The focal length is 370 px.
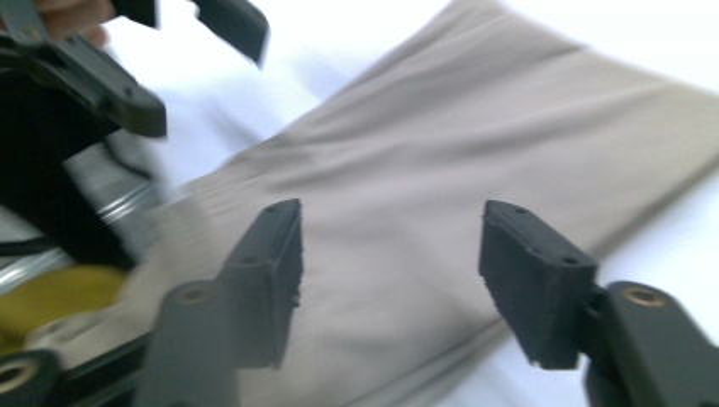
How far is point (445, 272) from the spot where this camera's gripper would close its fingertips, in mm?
56

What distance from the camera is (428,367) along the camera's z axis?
0.450ft

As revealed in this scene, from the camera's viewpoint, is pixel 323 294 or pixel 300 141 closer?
pixel 323 294

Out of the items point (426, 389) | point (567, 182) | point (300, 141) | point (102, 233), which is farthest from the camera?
point (102, 233)

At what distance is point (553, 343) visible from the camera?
69 mm

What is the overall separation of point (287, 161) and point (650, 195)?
17.8 centimetres

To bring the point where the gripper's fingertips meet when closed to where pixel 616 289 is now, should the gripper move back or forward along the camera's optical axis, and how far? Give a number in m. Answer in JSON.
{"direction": "back", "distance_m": 0.048}

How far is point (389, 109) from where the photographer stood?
0.224 m

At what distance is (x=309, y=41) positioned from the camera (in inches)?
11.50

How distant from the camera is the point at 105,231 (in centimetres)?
43.9

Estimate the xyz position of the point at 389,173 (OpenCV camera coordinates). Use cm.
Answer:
(1.6, -1.6, 19.3)

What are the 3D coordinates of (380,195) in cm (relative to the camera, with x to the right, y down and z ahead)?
(1.1, -0.4, 18.6)

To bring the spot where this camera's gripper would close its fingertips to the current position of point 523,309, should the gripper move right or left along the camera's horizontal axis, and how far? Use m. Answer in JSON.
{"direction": "right", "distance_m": 0.025}

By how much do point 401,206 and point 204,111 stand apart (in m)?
0.169

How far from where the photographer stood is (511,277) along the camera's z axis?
0.080m

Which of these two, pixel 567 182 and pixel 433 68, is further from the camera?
pixel 433 68

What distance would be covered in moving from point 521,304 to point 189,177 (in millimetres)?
205

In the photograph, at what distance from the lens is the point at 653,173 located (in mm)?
164

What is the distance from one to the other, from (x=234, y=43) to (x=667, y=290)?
216 mm

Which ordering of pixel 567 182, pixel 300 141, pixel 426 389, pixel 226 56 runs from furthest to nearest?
pixel 226 56 > pixel 300 141 > pixel 567 182 > pixel 426 389

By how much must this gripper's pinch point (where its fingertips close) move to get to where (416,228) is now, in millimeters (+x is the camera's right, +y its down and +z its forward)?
(18, 3, 59)

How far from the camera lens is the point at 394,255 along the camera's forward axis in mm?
166

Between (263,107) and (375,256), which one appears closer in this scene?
(375,256)

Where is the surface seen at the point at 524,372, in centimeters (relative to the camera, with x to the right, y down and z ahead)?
(5.9, 6.0, 13.0)

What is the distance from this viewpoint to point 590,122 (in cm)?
18.7

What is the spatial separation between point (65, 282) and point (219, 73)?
0.711 feet

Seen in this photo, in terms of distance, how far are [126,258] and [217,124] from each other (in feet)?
1.055
